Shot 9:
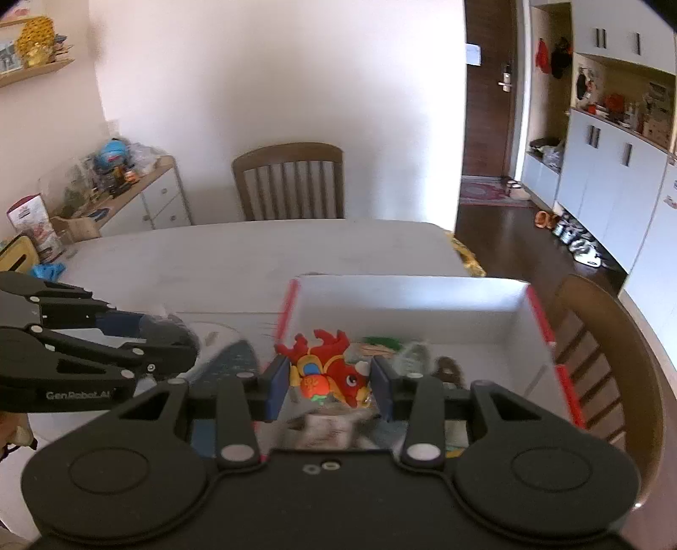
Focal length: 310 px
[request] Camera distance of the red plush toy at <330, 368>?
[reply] 14.4 centimetres
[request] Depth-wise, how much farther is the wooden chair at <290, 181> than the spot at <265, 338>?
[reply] 83.0 centimetres
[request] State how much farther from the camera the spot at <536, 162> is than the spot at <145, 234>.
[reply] 145.3 centimetres
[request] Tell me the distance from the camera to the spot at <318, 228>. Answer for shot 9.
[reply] 66.3 centimetres
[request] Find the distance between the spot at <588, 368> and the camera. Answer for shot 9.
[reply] 42.4 centimetres
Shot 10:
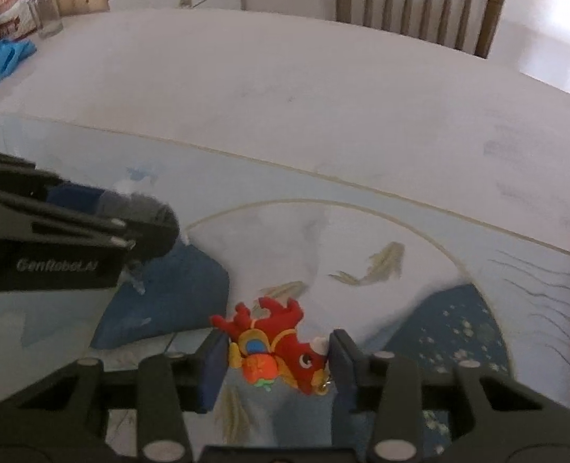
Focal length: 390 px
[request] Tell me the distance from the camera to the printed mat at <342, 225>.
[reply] 25.9 centimetres
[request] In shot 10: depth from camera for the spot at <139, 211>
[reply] 20.4 centimetres
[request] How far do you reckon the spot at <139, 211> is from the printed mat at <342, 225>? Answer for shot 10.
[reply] 13.0 centimetres
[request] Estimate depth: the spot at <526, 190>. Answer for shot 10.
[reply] 28.0 centimetres
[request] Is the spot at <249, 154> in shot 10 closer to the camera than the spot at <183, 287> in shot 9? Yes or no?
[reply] yes
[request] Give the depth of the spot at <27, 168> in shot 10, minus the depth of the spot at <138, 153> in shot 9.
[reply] -95.0 centimetres
